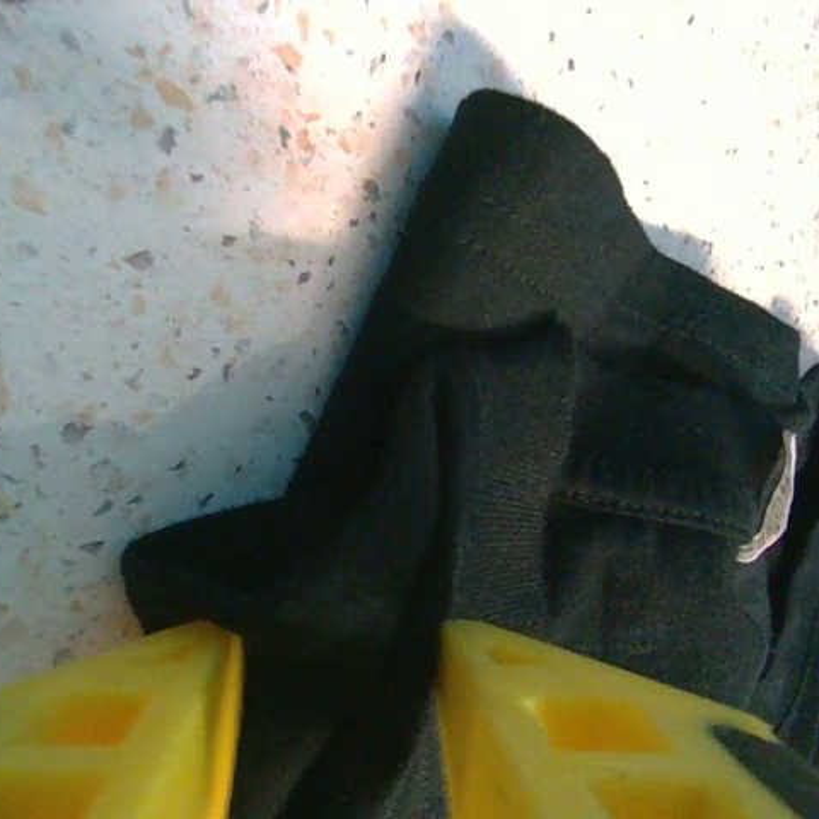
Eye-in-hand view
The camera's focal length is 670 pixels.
Question for the scene: gripper goes 1 centimetre ahead in its facing direction — is the black cloth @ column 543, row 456 still beyond it? Reply YES or NO.
Answer: YES
How should I move — left/right, up/down — so the gripper aims at the black cloth?
Answer: Roughly 3.4 centimetres to the right and 1.5 centimetres up.
